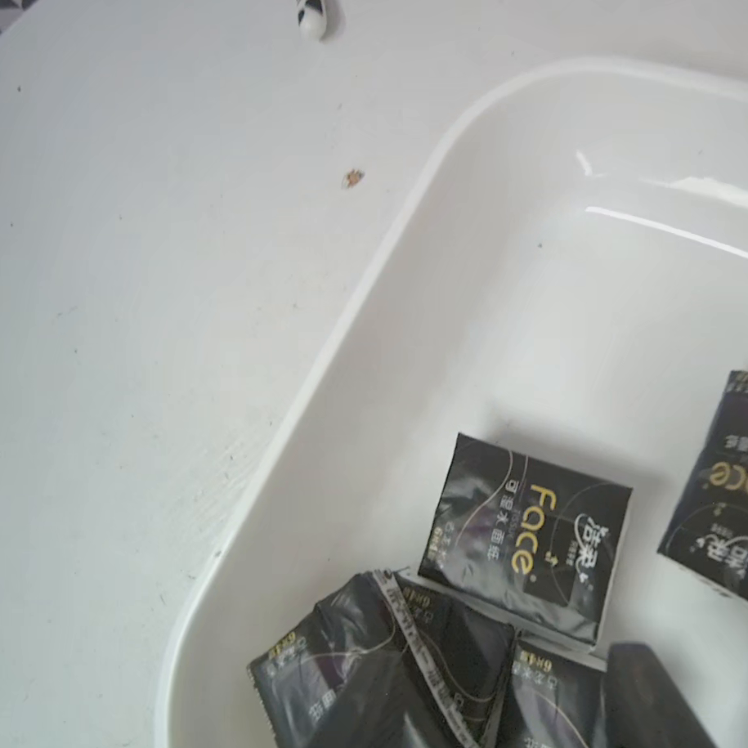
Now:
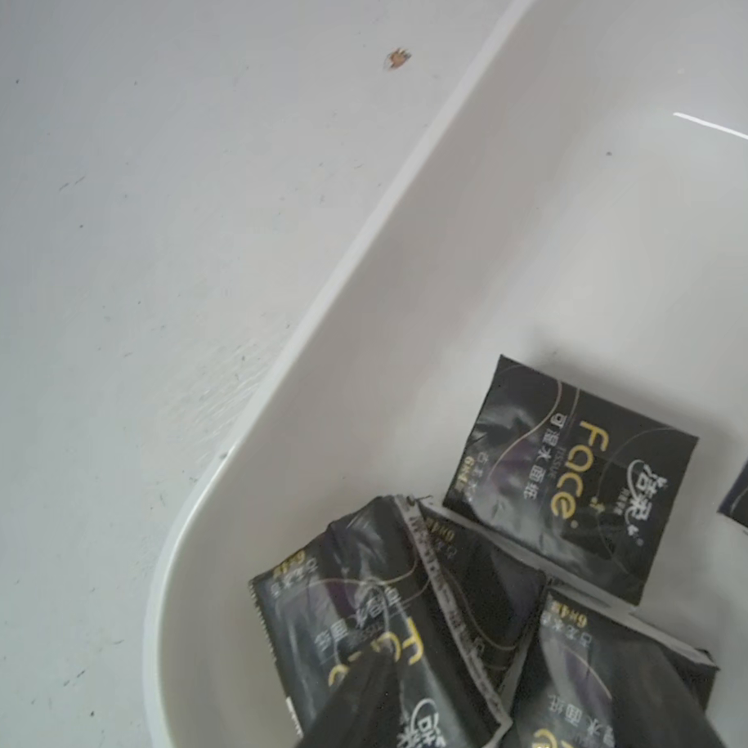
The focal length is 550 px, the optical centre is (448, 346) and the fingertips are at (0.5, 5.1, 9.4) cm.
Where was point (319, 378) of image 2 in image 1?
[297, 473]
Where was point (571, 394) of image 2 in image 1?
[521, 462]
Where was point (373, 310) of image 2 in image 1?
[341, 407]
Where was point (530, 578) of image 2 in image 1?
[499, 632]
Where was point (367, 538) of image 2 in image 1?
[350, 612]
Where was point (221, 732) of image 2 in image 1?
out of view
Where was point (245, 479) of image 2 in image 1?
[238, 572]
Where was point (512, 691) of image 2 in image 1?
[493, 739]
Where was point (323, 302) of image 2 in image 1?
[296, 407]
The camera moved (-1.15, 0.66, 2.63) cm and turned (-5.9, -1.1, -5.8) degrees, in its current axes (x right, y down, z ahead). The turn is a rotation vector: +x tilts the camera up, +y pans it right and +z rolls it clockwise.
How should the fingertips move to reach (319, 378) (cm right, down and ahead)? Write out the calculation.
In image 1: (297, 473)
Lens distortion: small, but non-square pixels can throw off triangulation
Depth by eye ≈ 15.7 cm
Right of the camera = (x − centre x) × depth ÷ focal length = (319 − 448) × 15.7 ÷ 550 = -3.7 cm
Down from the camera = (y − centre y) × depth ÷ focal length = (378 − 346) × 15.7 ÷ 550 = 0.9 cm
From the fingertips = (right, down, depth) − fingertips = (-3.7, 0.9, 15.7) − (0.5, 5.1, 9.4) = (-4.2, -4.2, 6.3) cm
Would closing now pinch that exact spot? no
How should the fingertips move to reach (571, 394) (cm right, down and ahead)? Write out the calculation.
In image 1: (521, 462)
Lens distortion: small
With the camera's turn undone = (521, 462) rotated by (5.9, 1.1, 5.8) degrees = (521, 411)
Shift in x = 521 − 571 = -50 px
Pixels from centre = 521 − 448 = 73 px
Depth = (focal length × move right − pixels from centre × move ahead) ÷ shift = (550 × (-1.15) − 73 × 2.63) ÷ (-50) = (-632.5 − 191.99) ÷ (-50) = -824.49 ÷ (-50) = 16.5 cm
Right of the camera = (x − centre x) × depth ÷ focal length = (571 − 448) × 16.5 ÷ 550 = 3.7 cm
Down from the camera = (y − centre y) × depth ÷ focal length = (394 − 346) × 16.5 ÷ 550 = 1.4 cm
From the fingertips = (right, down, depth) − fingertips = (3.7, 1.4, 16.5) − (0.5, 5.1, 9.4) = (3.2, -3.7, 7.1) cm
Would closing now pinch that exact spot? no
